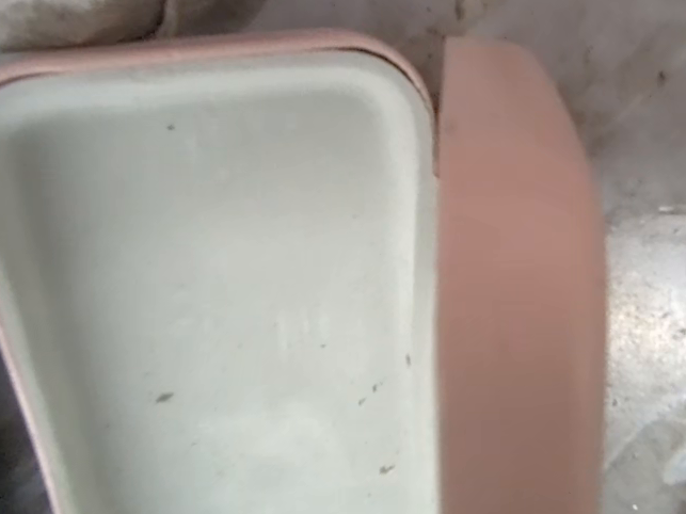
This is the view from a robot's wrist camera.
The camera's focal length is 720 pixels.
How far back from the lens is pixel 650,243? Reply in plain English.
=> Somewhere near 12.4 cm.
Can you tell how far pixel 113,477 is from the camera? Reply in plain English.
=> About 13.1 cm.
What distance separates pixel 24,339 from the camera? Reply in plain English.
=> Close to 11.3 cm.
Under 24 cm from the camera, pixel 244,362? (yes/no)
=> yes
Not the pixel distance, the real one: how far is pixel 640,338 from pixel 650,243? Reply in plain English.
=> Around 1.9 cm.
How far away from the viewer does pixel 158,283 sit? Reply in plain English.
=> Around 11.9 cm.
